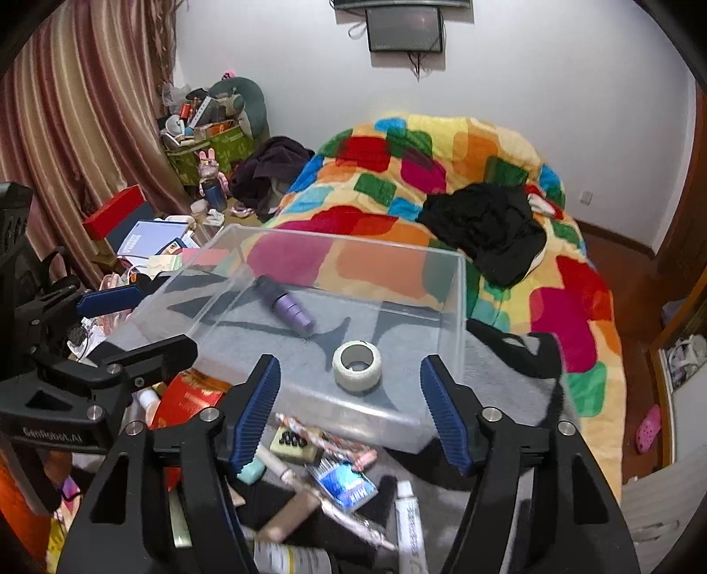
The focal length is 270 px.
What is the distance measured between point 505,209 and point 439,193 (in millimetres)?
174

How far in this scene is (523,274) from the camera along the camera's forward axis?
1.509ft

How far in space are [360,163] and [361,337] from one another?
598 mm

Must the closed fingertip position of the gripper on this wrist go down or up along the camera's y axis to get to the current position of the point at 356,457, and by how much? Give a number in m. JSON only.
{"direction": "down", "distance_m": 0.072}

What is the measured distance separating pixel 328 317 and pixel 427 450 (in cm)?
16.3

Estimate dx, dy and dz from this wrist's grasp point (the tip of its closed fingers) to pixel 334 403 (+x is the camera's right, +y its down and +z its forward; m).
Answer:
(-0.008, 0.024, 0.011)

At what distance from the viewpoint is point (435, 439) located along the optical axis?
18.0 cm

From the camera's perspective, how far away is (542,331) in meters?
0.368

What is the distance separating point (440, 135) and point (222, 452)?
852mm

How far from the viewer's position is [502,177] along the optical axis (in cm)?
64.6

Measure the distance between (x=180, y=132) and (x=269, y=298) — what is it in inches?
75.05

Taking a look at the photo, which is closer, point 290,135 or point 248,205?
point 248,205

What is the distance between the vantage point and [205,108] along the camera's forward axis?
4.301ft

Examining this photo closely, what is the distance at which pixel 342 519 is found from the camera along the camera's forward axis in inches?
5.12

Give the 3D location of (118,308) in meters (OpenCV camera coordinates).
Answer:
(-0.178, 0.012, 0.157)

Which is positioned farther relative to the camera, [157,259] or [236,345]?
[157,259]

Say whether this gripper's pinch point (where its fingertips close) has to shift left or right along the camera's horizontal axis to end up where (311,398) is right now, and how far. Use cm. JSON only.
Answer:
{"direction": "left", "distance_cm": 2.1}

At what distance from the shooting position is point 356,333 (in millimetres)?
265

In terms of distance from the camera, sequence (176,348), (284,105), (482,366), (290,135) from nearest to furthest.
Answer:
(176,348)
(482,366)
(284,105)
(290,135)

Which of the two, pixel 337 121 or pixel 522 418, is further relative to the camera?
pixel 337 121

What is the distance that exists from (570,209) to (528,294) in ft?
5.185

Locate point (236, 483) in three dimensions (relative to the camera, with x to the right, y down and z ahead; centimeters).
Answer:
(-8.2, 14.2, 15.4)

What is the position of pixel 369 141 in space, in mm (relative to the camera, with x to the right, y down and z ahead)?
(65, -444, 709)

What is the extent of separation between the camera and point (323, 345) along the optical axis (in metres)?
0.255

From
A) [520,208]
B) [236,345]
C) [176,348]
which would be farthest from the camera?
[520,208]

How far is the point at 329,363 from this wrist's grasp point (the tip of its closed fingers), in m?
0.114

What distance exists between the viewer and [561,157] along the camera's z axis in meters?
1.125
